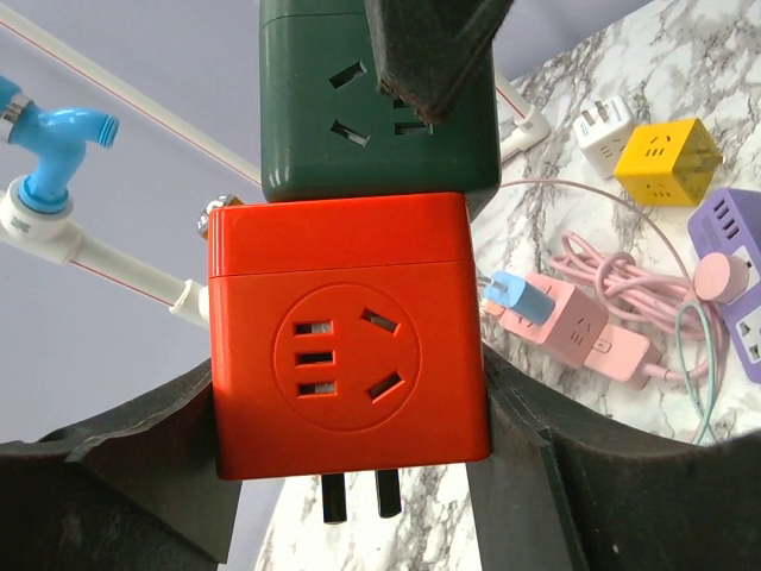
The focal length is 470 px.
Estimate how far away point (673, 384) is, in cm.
37.9
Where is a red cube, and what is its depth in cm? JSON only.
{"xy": [351, 345], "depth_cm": 9.9}
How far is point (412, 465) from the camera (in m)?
0.099
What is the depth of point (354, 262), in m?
0.101
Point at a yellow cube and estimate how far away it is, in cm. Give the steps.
Pixel: (666, 161)
Opposite edges: (668, 121), (668, 206)
Span in the image = 206 - 121 = 85 px
True span: about 7.9 cm
Distance = focal length * true span / span in the image = 470 * 7.9 / 85 = 43.7 cm
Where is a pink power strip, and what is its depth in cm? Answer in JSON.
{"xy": [583, 333], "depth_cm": 40.9}
